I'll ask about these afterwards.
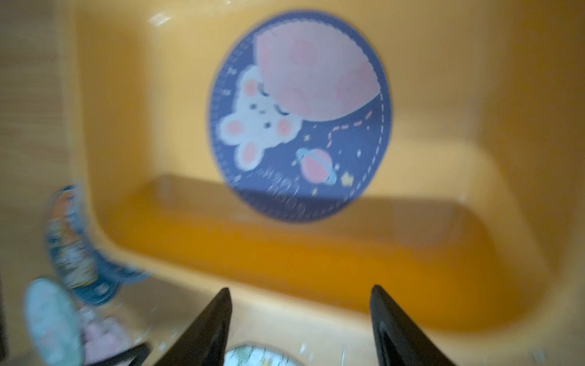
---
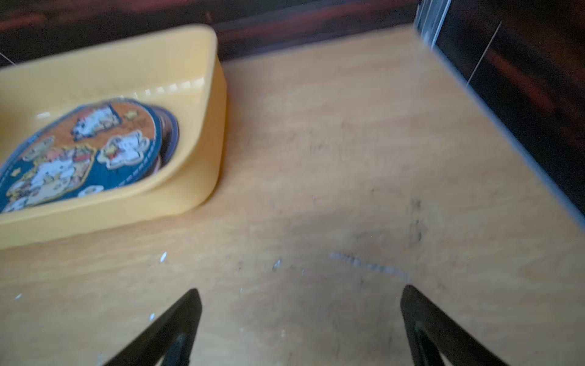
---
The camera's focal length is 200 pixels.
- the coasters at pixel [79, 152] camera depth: 23.8 cm.
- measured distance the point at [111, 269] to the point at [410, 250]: 27.3 cm.
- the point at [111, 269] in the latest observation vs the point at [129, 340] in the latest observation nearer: The point at [129, 340] in the latest observation.
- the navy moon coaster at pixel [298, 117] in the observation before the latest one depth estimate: 19.1 cm.
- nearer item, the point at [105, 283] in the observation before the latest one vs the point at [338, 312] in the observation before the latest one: The point at [338, 312] in the observation before the latest one.
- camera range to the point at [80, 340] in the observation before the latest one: 35.6 cm.
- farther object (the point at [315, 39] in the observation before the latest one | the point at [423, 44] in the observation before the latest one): The point at [315, 39] in the observation before the latest one.
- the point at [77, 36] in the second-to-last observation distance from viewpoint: 18.0 cm.
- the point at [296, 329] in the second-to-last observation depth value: 21.9 cm.
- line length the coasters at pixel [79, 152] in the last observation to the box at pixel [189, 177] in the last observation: 17.9 cm.
